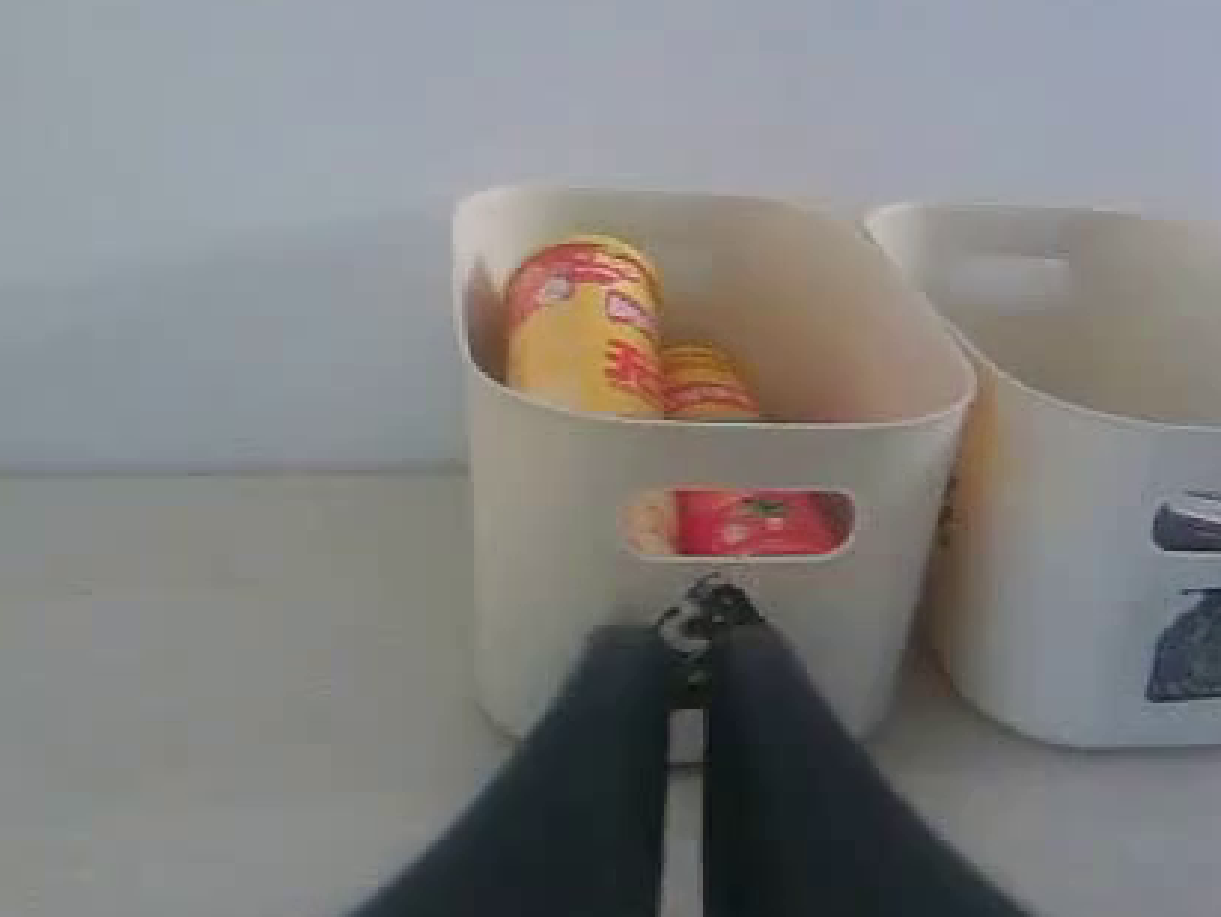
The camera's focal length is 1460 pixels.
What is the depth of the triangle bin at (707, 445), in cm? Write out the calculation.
Actual size ~ 16.4 cm
Edges: (470, 463), (952, 459)
Size in the image = sqrt((952 - 470)**2 + (463 - 459)**2) = 482 px
Depth = focal length * actual size / size in the image = 1460 * 16.4 / 482 = 49.7 cm
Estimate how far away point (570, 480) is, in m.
0.467
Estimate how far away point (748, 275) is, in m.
0.698
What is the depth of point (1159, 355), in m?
0.728
